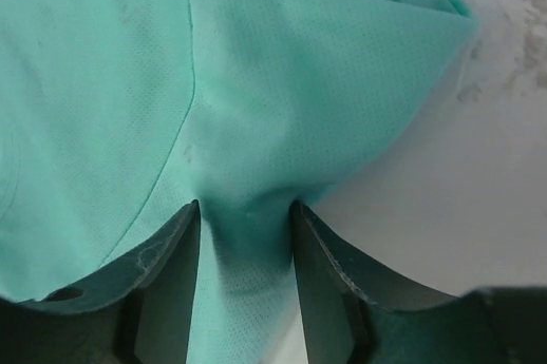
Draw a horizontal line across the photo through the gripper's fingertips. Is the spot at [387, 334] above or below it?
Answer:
Below
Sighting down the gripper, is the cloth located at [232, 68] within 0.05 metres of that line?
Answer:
Yes
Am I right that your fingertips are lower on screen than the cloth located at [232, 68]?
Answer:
Yes
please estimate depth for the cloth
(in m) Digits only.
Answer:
0.141
